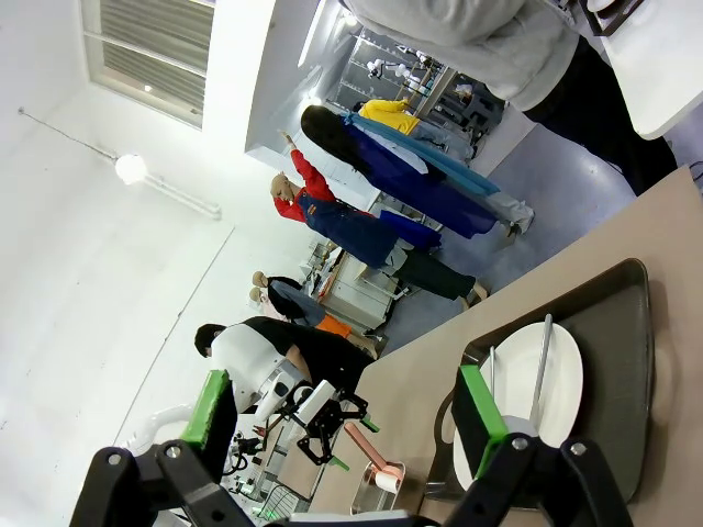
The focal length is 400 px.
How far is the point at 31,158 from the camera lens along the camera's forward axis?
3.556 meters

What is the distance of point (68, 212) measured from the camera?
13.800 ft

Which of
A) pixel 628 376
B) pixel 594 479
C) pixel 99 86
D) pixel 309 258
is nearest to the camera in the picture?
pixel 594 479

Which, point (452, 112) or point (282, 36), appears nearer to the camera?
point (282, 36)

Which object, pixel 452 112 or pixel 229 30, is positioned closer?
pixel 229 30

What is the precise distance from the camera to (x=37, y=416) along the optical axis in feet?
10.710

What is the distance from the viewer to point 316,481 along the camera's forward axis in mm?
1868

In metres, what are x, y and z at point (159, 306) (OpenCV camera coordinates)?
(-2.397, 0.449, 4.541)

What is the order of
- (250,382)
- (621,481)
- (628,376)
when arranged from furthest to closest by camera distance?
(250,382) > (628,376) > (621,481)

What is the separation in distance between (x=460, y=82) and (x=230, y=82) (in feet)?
8.707

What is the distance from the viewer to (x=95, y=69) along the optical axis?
3815mm

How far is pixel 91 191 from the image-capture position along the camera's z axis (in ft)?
14.655

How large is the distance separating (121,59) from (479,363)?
508.3 cm

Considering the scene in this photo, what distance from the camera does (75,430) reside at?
3.457 m

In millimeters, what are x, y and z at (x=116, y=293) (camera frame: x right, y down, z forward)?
(-2890, 282, 4291)

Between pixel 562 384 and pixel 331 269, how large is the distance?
427.3cm

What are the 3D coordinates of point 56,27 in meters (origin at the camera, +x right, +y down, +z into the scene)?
(-3.104, -2.539, 2.745)

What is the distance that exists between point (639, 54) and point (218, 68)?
3.827 meters

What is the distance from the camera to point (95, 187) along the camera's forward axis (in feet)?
14.773

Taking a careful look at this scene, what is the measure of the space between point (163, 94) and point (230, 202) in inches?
67.86

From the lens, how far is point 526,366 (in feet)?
1.691

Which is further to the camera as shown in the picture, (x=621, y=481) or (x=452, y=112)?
(x=452, y=112)

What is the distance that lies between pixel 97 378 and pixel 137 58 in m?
3.729
